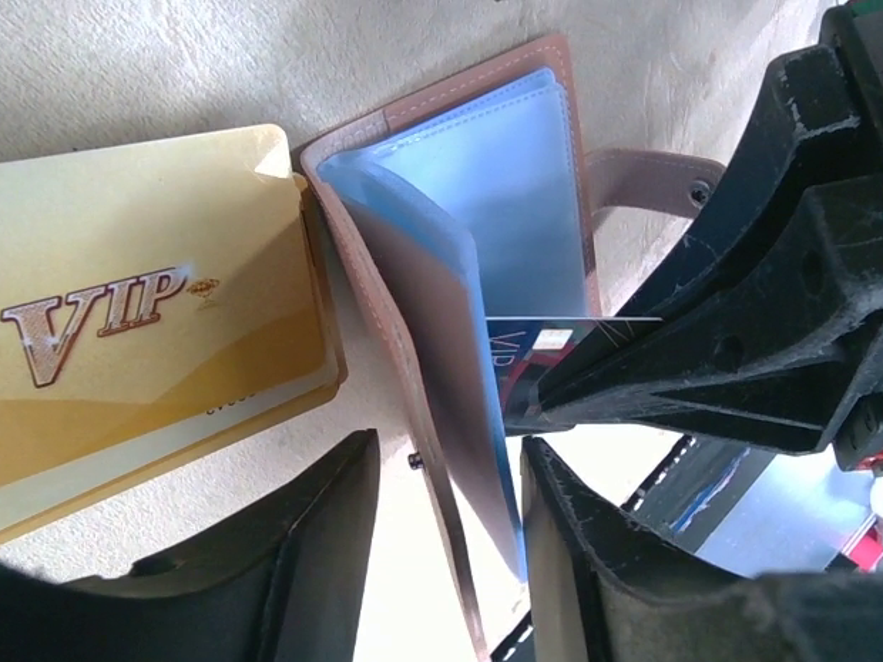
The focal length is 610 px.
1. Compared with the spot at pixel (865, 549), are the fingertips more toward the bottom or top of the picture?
top
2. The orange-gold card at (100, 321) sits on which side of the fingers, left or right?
left
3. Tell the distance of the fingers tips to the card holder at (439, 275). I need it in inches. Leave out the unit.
2.2
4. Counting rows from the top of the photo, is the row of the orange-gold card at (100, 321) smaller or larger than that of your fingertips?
smaller
